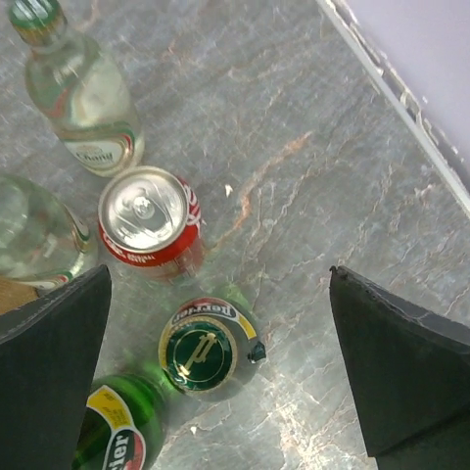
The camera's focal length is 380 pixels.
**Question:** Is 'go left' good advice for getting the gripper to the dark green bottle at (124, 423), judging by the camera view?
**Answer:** yes

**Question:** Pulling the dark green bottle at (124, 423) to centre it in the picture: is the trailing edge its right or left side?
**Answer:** left

